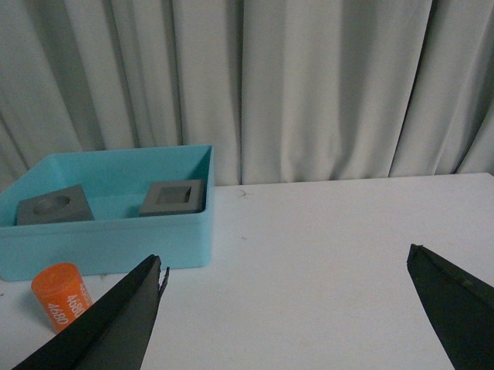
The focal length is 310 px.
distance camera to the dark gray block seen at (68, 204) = 462 millimeters
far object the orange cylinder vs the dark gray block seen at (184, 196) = the dark gray block
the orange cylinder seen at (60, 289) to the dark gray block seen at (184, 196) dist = 211 millimeters
